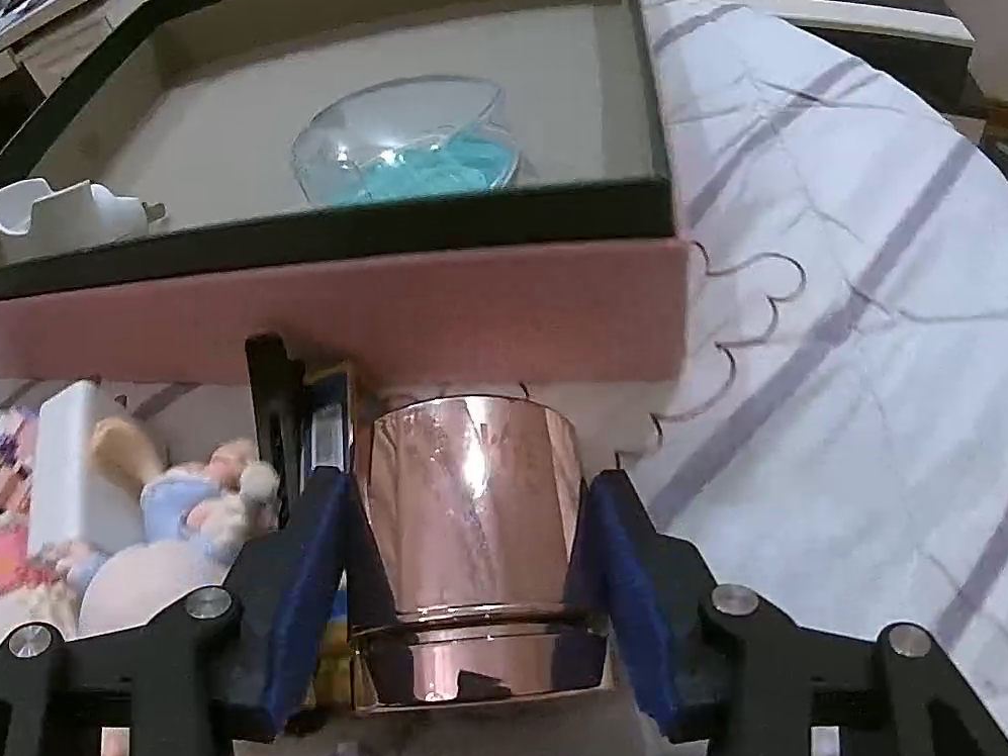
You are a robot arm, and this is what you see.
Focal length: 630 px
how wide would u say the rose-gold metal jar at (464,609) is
3.4 centimeters.
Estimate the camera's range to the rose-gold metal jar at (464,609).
8.6 centimeters.
